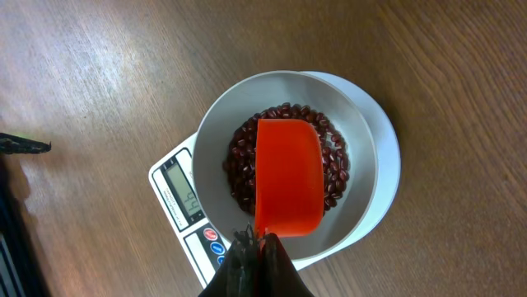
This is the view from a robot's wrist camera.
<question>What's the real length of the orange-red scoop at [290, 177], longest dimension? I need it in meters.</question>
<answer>0.051</answer>
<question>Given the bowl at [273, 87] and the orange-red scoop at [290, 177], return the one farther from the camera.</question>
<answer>bowl</answer>
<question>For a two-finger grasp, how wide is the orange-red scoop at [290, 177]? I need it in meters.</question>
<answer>0.028</answer>
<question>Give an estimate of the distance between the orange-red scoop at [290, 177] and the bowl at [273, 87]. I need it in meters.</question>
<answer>0.097</answer>
